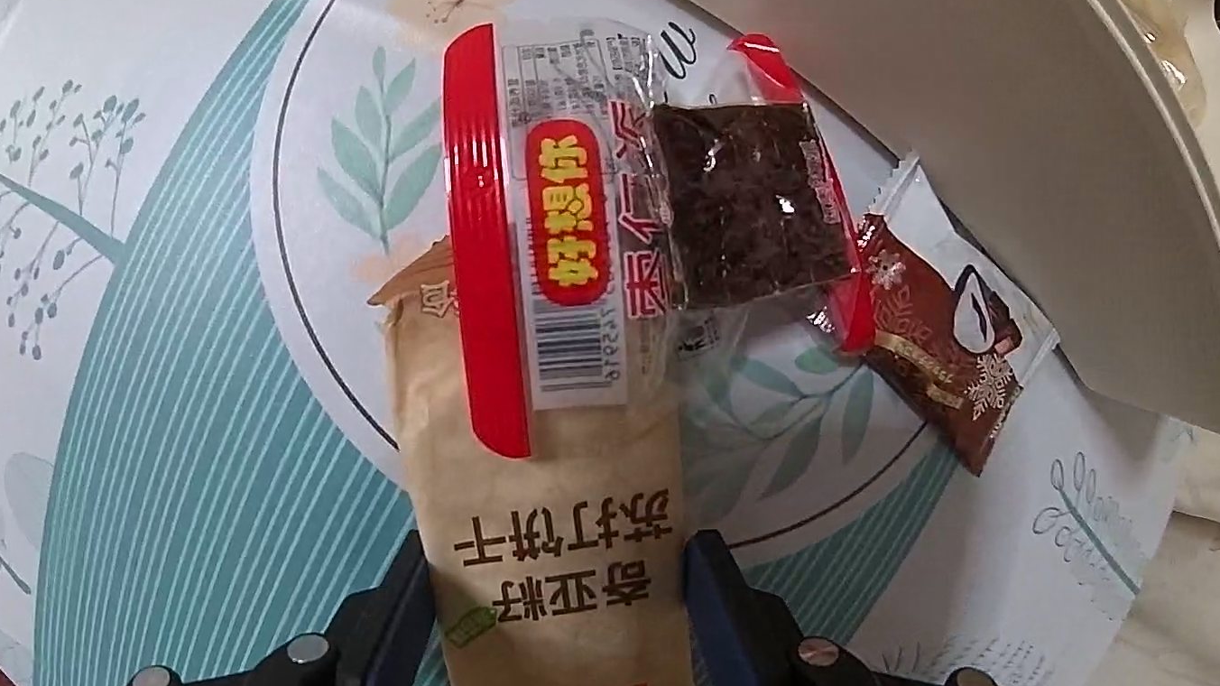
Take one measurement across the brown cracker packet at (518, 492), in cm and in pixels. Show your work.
Physical span: about 4.7 cm
Edge pixels: (415, 516), (679, 456)
Span in the image = sqrt((679 - 415)^2 + (516 - 456)^2) = 271 px
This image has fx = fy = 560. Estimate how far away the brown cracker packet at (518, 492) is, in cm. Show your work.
Depth = focal length * physical span / span in the image = 560 * 4.7 / 271 = 9.7 cm
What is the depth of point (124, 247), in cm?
9.3
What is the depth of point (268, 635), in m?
0.104
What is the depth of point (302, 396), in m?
0.100
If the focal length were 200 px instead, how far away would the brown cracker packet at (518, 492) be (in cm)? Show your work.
Depth = focal length * physical span / span in the image = 200 * 4.7 / 271 = 3.5 cm
